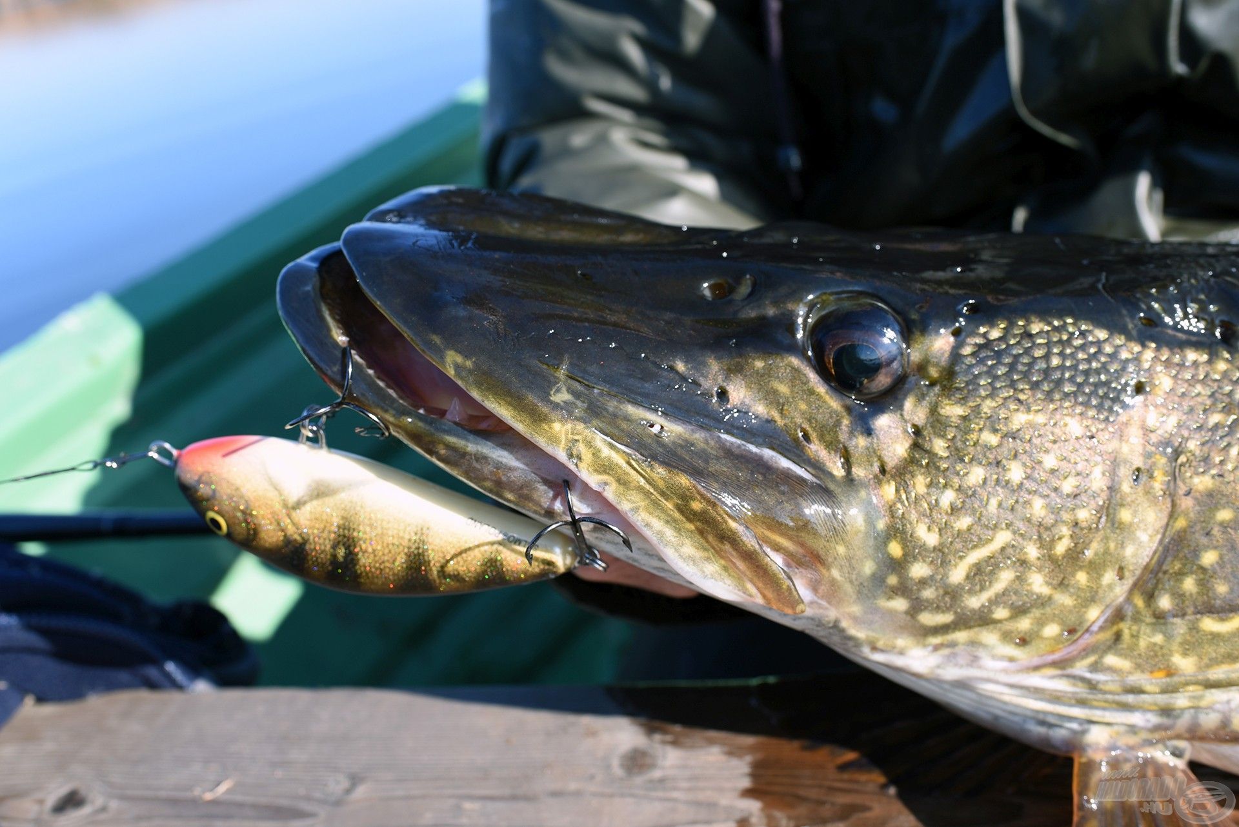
Give me the depth of the treble hook at (577, 535).

0.250 m.

Is the fishing lure at (359, 521) in excess of 0.18 m from the lens?

Yes.

Can you tell how far point (746, 289) is from the camera?

0.258 m.

Estimate how far from the lens point (1007, 472) is.

0.254 m.

Please compute the straight-line distance between point (746, 289) and the treble hook at (577, 535).

0.065 m.

